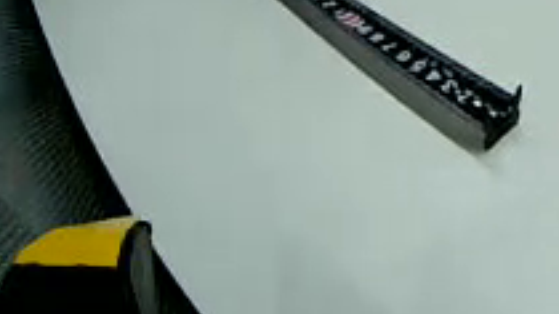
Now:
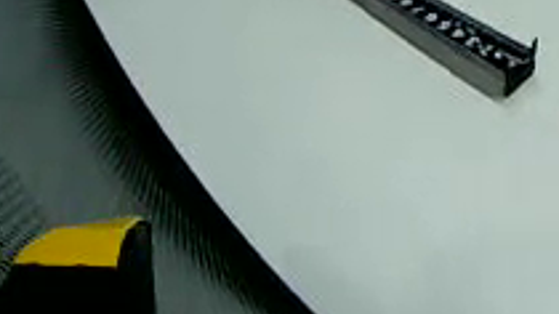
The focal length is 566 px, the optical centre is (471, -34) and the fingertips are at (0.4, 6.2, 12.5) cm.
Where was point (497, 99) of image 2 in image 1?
[475, 152]
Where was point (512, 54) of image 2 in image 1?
[493, 102]
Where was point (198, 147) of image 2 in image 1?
[146, 203]
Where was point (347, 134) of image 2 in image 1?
[308, 190]
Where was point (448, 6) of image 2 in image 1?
[423, 43]
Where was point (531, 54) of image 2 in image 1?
[514, 103]
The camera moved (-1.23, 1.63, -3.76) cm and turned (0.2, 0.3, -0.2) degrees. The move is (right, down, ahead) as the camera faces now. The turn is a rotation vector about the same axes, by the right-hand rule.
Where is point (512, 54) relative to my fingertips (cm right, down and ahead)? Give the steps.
Match in image 1: (493, 102)
Lens distortion: small
Corrected for the turn = (493, 102) rotated by (-0.2, -0.3, 0.2) degrees = (490, 104)
Parallax in y = 104 − 54 = 50 px
Pixels from centre = 104 − (-34) = 138 px
Depth = (focal length × move down − pixels from centre × move ahead) ÷ parallax = (566 × 1.63 − 138 × (-3.76)) ÷ 50 = (922.58 − (-518.88)) ÷ 50 = 1441.46 ÷ 50 = 28.8 cm
Right of the camera = (x − centre x) × depth ÷ focal length = (512 − 471) × 28.8 ÷ 566 = 2.1 cm
Down from the camera = (y − centre y) × depth ÷ focal length = (54 − (-34)) × 28.8 ÷ 566 = 4.5 cm
From the fingertips = (right, down, depth) − fingertips = (2.1, 4.5, 28.8) − (0.4, 6.2, 12.5) = (1.7, -1.7, 16.3) cm
Between the fingers? no
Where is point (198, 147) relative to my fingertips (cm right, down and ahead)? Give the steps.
Match in image 1: (146, 203)
Lens distortion: too large to triangulate
Estimated depth ≈ 24.9 cm
Right of the camera ≈ -13.6 cm
Down from the camera ≈ 9.1 cm
From the fingertips = (right, down, depth) − fingertips = (-13.6, 9.1, 24.9) − (0.4, 6.2, 12.5) = (-14.0, 2.9, 12.4) cm
Between the fingers? no
